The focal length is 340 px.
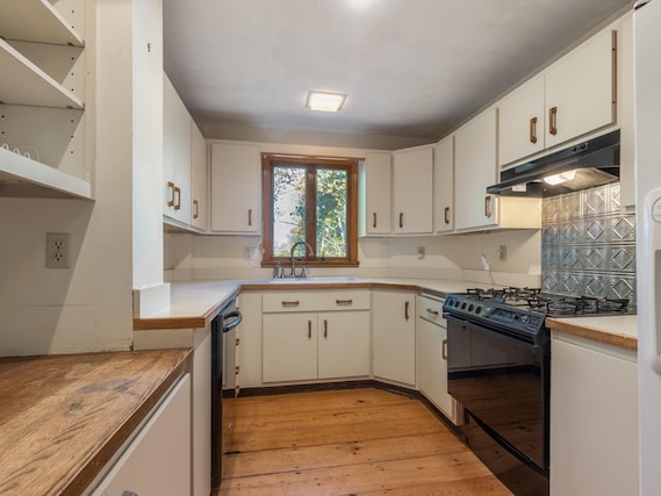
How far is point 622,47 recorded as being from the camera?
1337mm

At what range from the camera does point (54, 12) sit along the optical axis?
970 millimetres

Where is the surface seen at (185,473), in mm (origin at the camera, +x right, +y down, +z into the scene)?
(-463, 721, 1092)

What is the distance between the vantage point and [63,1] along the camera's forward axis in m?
1.11

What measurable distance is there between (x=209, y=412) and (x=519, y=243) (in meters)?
2.20

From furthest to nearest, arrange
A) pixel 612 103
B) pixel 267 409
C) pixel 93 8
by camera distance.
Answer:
pixel 267 409
pixel 612 103
pixel 93 8

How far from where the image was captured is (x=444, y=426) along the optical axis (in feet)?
7.08

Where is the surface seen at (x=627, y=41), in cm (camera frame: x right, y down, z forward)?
(117, -81, 131)

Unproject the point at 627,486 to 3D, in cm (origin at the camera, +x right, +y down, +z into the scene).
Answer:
(92, 74, 103)

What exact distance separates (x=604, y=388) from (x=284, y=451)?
61.8 inches

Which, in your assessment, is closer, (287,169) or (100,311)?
(100,311)

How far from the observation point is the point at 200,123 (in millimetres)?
3114

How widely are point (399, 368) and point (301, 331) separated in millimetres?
811

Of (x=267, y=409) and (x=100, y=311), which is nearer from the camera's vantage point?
(x=100, y=311)

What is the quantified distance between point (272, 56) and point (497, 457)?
8.27 feet

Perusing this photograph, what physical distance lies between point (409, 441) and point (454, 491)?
16.8 inches

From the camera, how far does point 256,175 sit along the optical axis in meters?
2.95

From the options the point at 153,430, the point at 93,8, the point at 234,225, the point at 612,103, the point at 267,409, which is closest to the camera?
the point at 153,430

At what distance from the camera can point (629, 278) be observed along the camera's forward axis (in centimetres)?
158

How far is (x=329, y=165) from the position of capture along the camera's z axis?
10.9ft

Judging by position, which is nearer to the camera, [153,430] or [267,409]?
[153,430]

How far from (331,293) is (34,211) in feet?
6.32

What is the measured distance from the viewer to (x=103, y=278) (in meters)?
1.15
